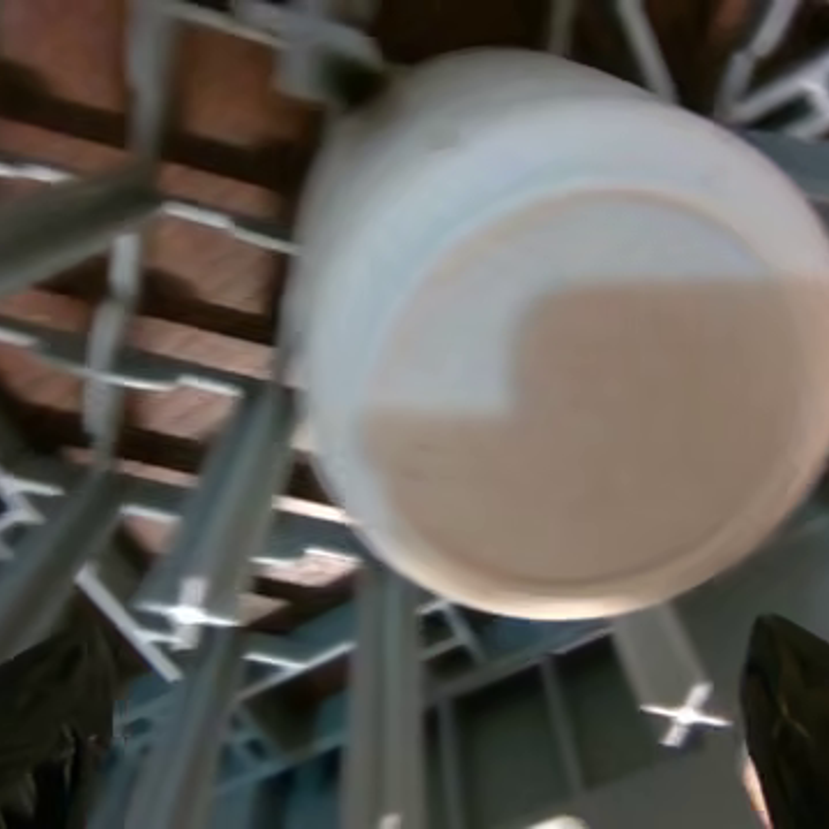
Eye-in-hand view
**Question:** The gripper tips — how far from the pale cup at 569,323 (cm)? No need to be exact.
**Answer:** 5 centimeters

